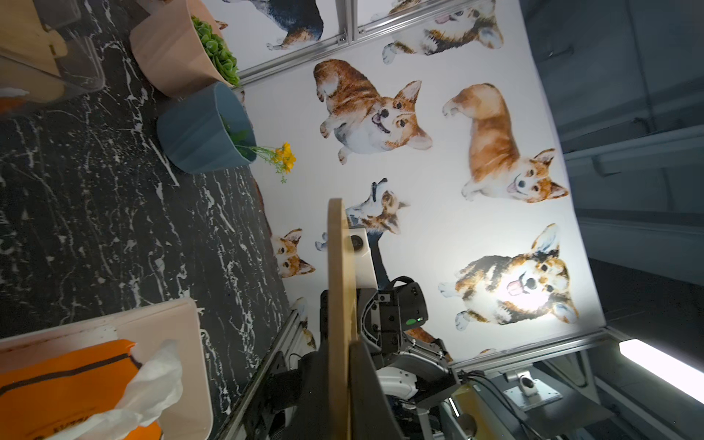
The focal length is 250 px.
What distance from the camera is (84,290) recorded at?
0.807 feet

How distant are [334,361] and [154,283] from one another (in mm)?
356

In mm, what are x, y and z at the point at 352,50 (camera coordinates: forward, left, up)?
(768, -27, 483)

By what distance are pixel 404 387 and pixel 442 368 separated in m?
0.10

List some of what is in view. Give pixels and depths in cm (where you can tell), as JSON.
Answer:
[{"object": "lid", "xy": [339, 267]}, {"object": "box", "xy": [186, 323], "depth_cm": 24.9}]

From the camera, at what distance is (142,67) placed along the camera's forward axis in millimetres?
400

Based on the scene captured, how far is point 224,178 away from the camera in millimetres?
577

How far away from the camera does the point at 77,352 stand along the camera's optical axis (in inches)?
6.85

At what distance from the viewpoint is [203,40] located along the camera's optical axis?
1.355ft

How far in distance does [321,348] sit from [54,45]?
312 millimetres

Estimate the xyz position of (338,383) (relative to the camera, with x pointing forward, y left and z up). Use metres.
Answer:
(0.072, 0.002, -0.046)

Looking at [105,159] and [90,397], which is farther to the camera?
[105,159]

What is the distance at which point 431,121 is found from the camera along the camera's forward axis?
2.513 ft

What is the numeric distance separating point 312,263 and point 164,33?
61.0cm

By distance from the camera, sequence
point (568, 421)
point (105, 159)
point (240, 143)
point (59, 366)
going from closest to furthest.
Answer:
point (59, 366) → point (105, 159) → point (240, 143) → point (568, 421)

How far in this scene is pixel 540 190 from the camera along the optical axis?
0.76 metres

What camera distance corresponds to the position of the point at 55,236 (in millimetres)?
235

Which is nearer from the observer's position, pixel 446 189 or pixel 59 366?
pixel 59 366
